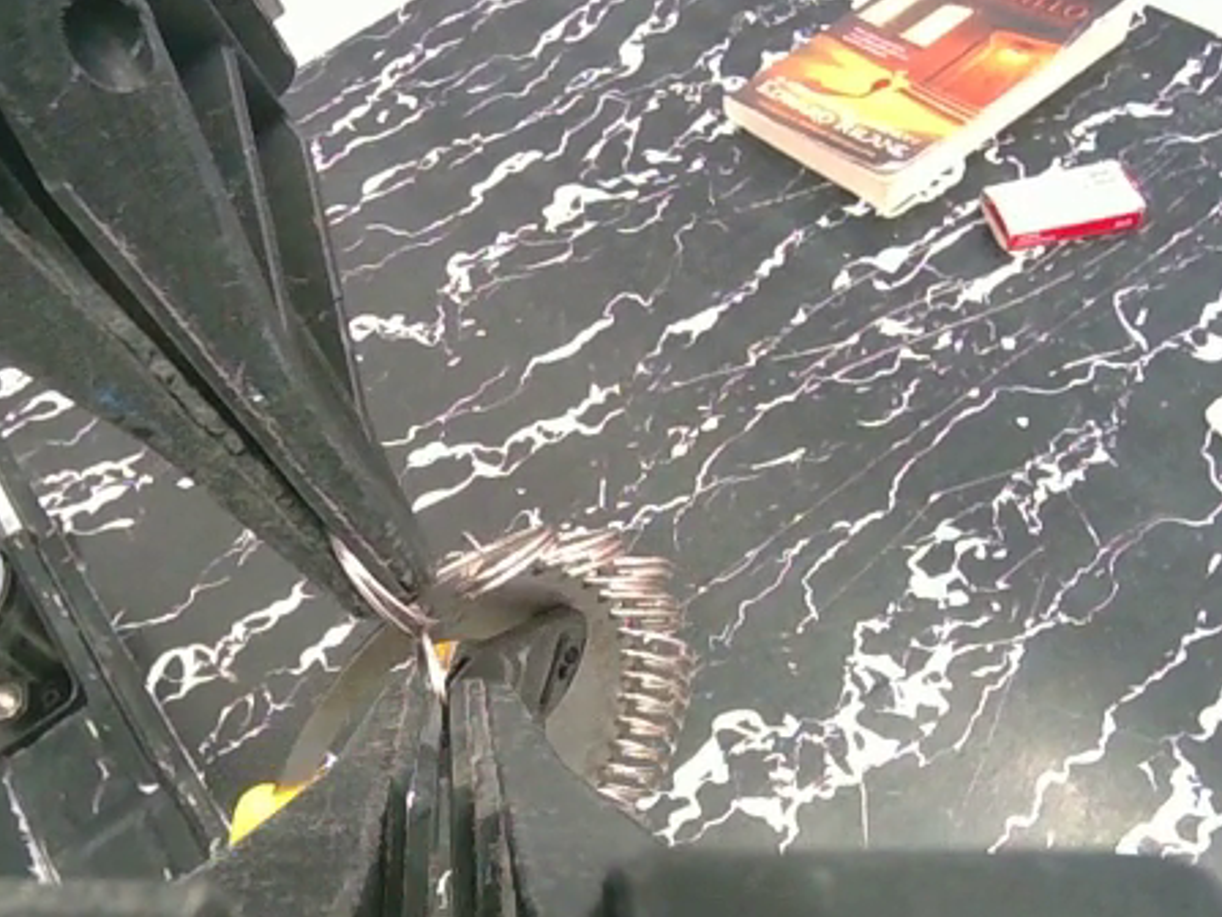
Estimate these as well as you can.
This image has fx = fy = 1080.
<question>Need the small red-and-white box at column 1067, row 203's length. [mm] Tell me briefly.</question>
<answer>close to 77 millimeters</answer>
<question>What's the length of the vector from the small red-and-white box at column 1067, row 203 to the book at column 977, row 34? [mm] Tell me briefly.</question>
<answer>138 millimeters or so.</answer>
